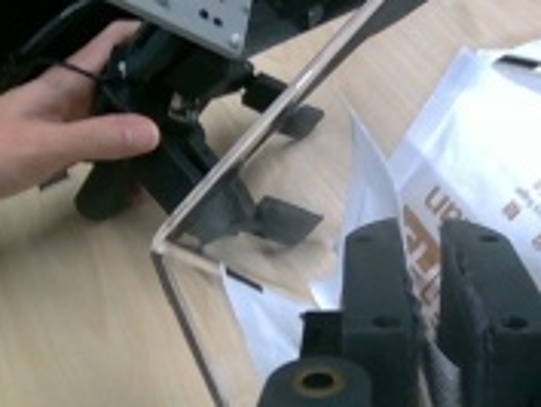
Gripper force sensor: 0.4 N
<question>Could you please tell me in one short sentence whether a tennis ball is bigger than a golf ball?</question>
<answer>Yes, a tennis ball is bigger than a golf ball.</answer>
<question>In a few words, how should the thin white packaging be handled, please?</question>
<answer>Grip gently to avoid tearing</answer>
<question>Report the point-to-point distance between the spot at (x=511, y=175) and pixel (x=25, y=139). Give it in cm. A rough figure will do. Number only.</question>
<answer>27</answer>
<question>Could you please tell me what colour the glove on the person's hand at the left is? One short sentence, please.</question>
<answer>The person's hand is bare, with no glove on it.</answer>
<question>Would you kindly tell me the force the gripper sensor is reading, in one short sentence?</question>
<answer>The gripper force sensor reads 0.4 N.</answer>
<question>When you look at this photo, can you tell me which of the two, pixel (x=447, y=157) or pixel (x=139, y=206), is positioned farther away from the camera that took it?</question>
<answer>pixel (x=139, y=206)</answer>
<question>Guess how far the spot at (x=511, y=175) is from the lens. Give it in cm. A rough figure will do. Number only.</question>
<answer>11</answer>
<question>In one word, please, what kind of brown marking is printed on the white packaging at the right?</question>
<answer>Lettering</answer>
